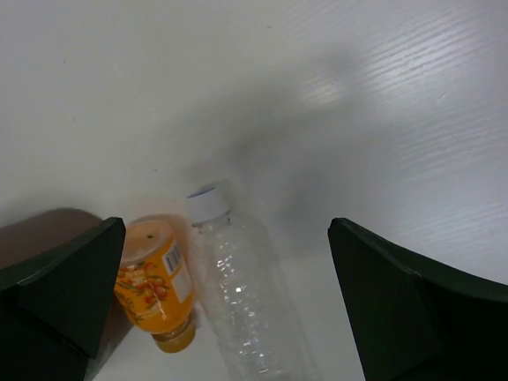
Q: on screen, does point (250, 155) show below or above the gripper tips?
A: Point (250, 155) appears above the gripper tips in the photo.
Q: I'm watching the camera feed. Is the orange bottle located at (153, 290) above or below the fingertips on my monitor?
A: The orange bottle located at (153, 290) appears below the fingertips in the shot.
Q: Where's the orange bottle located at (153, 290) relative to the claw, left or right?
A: In this image, the orange bottle located at (153, 290) sits on the gripper's left.
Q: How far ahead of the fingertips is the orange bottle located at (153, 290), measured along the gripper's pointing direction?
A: Counting only the direction the gripper points, the orange bottle located at (153, 290) is ahead of the jaw tips by 3 centimetres.
